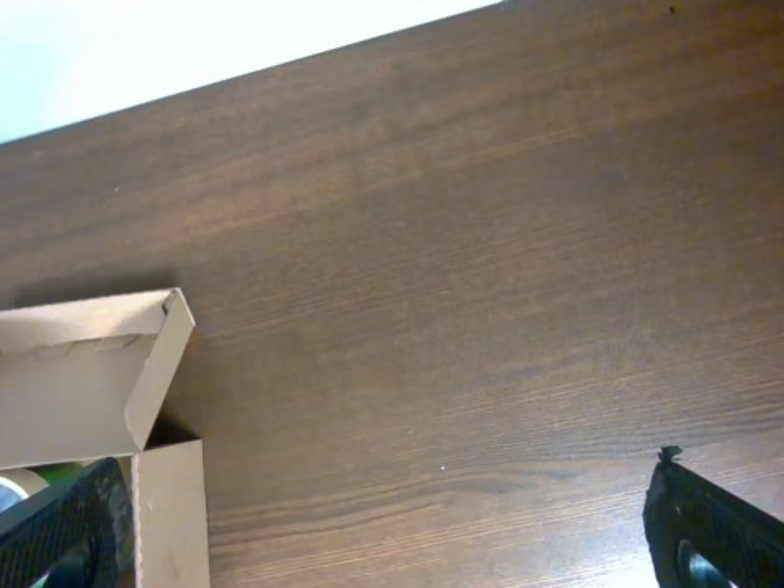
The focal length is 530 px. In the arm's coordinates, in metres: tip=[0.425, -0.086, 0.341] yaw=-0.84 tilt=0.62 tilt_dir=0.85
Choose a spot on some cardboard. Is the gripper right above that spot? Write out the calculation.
Cardboard: pixel (36, 391)
Where the gripper would land: (426, 413)
Offset right in the image ≈ -0.315 m
Offset up in the image ≈ 0.014 m
Image right, in the arm's axes = (cos(yaw), sin(yaw)) = (cos(-0.84), sin(-0.84)) = (0.667, -0.745)
Image up, in the arm's axes = (-sin(yaw), cos(yaw)) = (0.745, 0.667)
Move = offset right × image right + offset up × image up = -0.315 × (0.667, -0.745) + 0.014 × (0.745, 0.667) = (-0.200, 0.244) m
Goal = tip + move = (0.425, -0.086) + (-0.200, 0.244) = (0.225, 0.158) m
Length of the move = √((-0.200)² + 0.244²) = 0.315 m
Lined up (within 0.02 m)? 0.315 ≥ 0.02, so no
